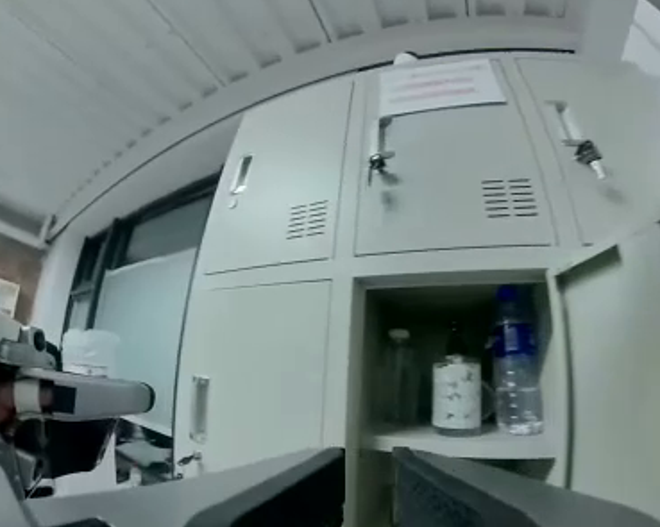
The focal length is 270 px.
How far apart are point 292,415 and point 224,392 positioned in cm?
12.6

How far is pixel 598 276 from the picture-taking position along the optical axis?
0.622ft

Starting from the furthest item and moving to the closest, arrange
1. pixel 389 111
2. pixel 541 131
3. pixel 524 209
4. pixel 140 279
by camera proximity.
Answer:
pixel 140 279 > pixel 389 111 > pixel 541 131 > pixel 524 209

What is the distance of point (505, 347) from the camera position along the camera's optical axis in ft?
1.074

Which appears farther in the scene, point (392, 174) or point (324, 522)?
point (392, 174)

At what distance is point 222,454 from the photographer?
331mm

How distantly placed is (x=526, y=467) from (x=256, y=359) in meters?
0.475

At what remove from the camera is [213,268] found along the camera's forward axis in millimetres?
477

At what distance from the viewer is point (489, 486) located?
0.051 m

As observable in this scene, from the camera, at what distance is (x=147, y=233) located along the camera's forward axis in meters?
2.391

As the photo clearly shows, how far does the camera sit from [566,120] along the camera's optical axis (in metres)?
0.312

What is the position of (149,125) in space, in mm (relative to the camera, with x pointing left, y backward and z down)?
(1411, -1909, -1107)

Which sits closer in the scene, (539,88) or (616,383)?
(616,383)

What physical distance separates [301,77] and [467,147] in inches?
54.44

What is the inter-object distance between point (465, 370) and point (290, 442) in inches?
10.09

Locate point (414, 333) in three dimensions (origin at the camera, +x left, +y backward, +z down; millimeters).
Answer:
(-182, -552, 149)

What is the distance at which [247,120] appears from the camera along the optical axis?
0.643 meters

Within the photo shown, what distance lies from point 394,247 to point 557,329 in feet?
0.713

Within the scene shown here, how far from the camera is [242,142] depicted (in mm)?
608

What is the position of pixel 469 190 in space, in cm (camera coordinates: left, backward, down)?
(-18.1, -33.2, -10.3)

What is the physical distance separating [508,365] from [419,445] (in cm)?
17.8

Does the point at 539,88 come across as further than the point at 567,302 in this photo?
Yes

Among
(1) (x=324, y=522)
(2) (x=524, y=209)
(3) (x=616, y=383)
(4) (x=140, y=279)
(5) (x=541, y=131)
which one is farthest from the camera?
(4) (x=140, y=279)
